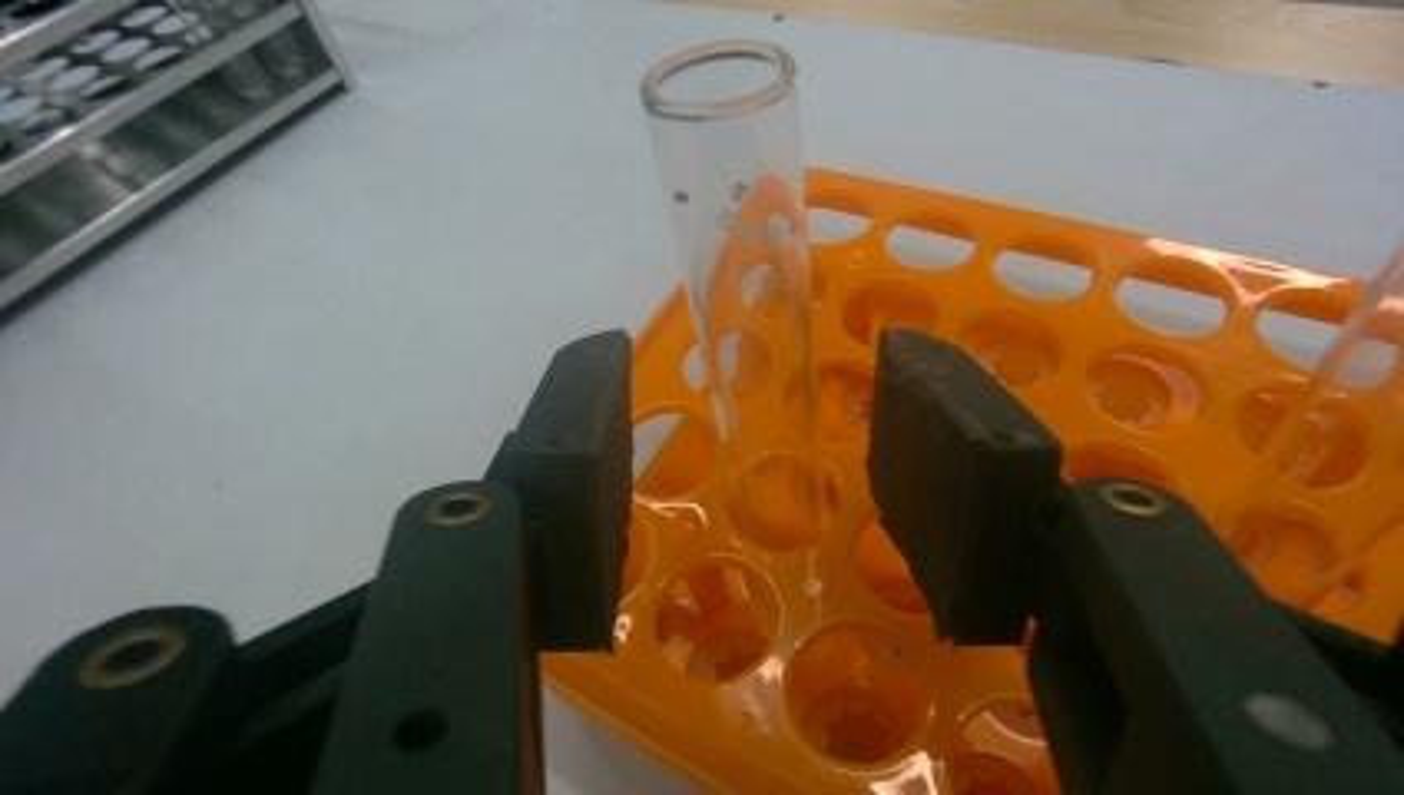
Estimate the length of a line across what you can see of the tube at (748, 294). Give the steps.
True size ≈ 1.5 cm
Endpoints: (689, 300), (811, 289)
Apparent size = sqrt((811 - 689)^2 + (300 - 289)^2) = 122 px
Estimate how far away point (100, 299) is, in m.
0.261
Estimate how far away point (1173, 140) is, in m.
0.229
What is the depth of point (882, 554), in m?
0.110
